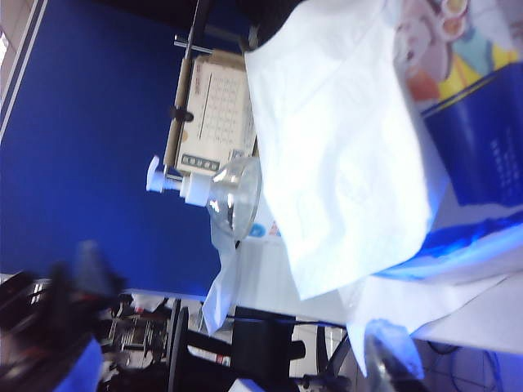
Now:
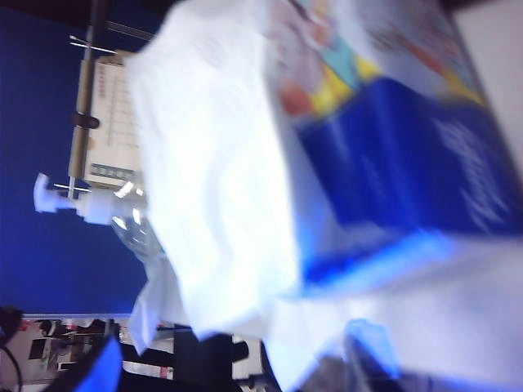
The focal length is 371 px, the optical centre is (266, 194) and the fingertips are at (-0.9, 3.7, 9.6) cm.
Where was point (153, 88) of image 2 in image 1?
[271, 80]
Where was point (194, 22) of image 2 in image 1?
[318, 20]
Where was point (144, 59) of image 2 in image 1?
[263, 53]
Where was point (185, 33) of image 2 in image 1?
[308, 29]
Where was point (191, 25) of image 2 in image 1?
[314, 23]
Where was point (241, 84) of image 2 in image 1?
[367, 74]
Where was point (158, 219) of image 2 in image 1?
[268, 192]
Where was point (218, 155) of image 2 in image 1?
[337, 138]
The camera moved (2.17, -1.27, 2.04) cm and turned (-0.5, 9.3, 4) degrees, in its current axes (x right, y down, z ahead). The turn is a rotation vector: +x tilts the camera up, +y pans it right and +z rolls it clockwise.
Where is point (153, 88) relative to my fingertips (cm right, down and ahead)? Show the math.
In image 1: (271, 80)
Lens distortion: small
Without the rotation = (271, 80) rotated by (0.5, -9.3, -4) degrees = (202, 77)
Parallax in x = 202 − 153 = 49 px
Pixels from centre = 202 − 266 = -64 px
Depth = (focal length × move right − pixels from centre × move ahead) / parallax = (371 × 2.17 − (-64) × 2.04) / 49 = (805.07 − (-130.56)) / 49 = 935.63 / 49 = 19.1 cm
Right of the camera = (x − centre x) × depth / focal length = (153 − 266) × 19.1 / 371 = -5.8 cm
Down from the camera = (y − centre y) × depth / focal length = (88 − 194) × 19.1 / 371 = -5.5 cm
From the fingertips = (right, down, depth) − fingertips = (-5.8, -5.5, 19.1) − (-0.9, 3.7, 9.6) = (-4.9, -9.2, 9.5) cm
If I closed now, would that point be between the fingertips? no
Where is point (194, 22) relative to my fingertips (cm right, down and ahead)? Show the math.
In image 1: (318, 20)
Lens distortion: small
Without the rotation = (318, 20) rotated by (0.5, -9.3, -4) degrees = (245, 16)
Parallax in x = 245 − 194 = 51 px
Pixels from centre = 245 − 266 = -21 px
Depth = (focal length × move right − pixels from centre × move ahead) / parallax = (371 × 2.17 − (-21) × 2.04) / 51 = (805.07 − (-42.84)) / 51 = 847.91 / 51 = 16.6 cm
Right of the camera = (x − centre x) × depth / focal length = (194 − 266) × 16.6 / 371 = -3.2 cm
Down from the camera = (y − centre y) × depth / focal length = (22 − 194) × 16.6 / 371 = -7.7 cm
From the fingertips = (right, down, depth) − fingertips = (-3.2, -7.7, 16.6) − (-0.9, 3.7, 9.6) = (-2.3, -11.4, 7.0) cm
If I closed now, would that point be between the fingertips? no
